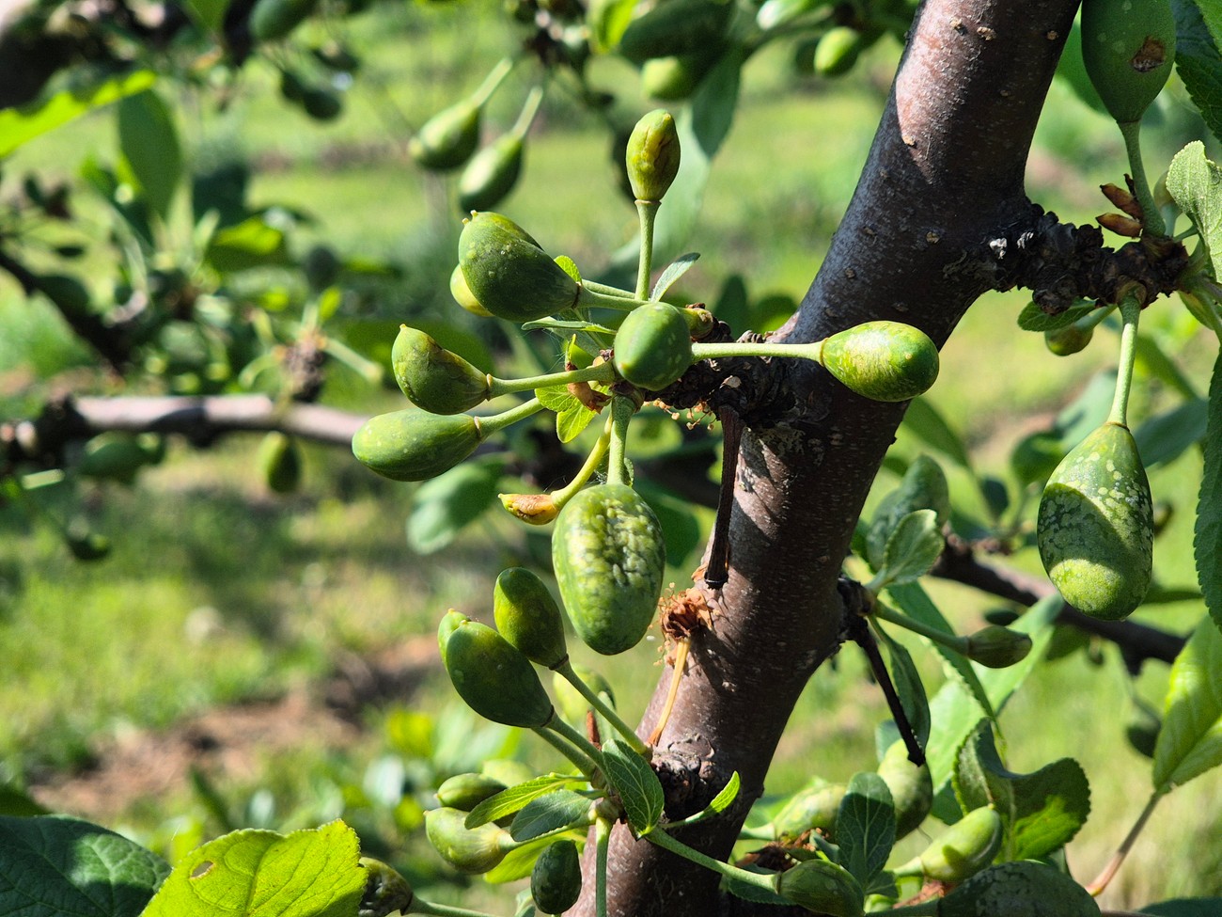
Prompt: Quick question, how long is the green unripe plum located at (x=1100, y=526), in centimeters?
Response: ~2.0 cm.

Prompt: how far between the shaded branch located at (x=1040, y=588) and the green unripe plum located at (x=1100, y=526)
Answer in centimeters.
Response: ~14.6 cm.

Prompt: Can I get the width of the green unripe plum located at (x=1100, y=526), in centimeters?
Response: ~1.2 cm.

